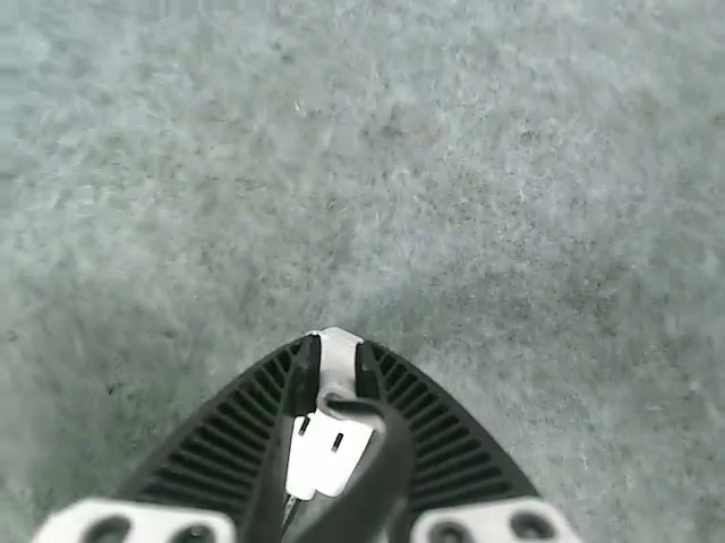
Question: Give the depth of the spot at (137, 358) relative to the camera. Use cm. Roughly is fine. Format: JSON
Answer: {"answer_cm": 21}

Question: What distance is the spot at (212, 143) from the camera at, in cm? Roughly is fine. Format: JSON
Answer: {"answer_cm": 23}

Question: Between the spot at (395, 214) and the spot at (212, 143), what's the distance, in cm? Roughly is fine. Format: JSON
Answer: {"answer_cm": 9}

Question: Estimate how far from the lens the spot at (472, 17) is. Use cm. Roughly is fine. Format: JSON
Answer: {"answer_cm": 22}

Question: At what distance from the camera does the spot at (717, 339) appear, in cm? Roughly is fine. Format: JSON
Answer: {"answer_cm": 19}

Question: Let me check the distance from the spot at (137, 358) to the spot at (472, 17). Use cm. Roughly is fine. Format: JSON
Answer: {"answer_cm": 20}

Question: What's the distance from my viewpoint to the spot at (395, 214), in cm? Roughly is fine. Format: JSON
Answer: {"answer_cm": 21}

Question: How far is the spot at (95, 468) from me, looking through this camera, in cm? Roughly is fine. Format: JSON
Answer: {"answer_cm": 21}

